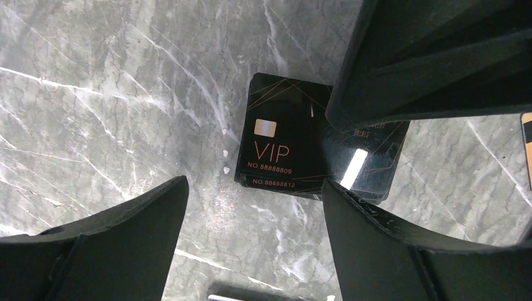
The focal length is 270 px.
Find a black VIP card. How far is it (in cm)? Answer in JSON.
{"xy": [296, 152], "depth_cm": 15.1}
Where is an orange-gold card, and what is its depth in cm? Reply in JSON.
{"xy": [529, 155], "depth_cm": 15.6}
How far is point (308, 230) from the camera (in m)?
0.177
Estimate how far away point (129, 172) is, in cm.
16.8
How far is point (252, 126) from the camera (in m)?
0.146
